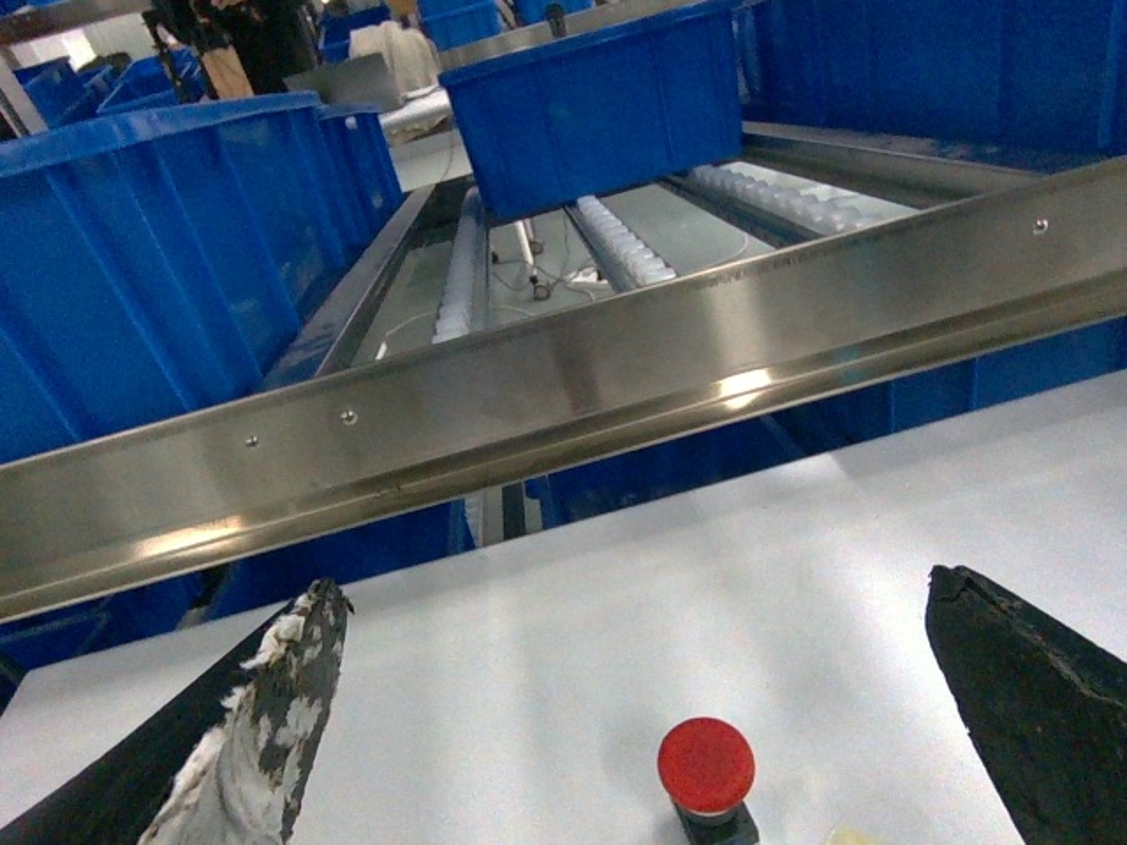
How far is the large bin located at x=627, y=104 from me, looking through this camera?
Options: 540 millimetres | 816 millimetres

816 millimetres

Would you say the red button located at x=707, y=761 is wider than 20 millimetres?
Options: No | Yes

Yes

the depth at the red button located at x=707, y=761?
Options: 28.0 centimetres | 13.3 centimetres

28.0 centimetres

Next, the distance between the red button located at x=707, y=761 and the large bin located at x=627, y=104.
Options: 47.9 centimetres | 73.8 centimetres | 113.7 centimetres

73.8 centimetres

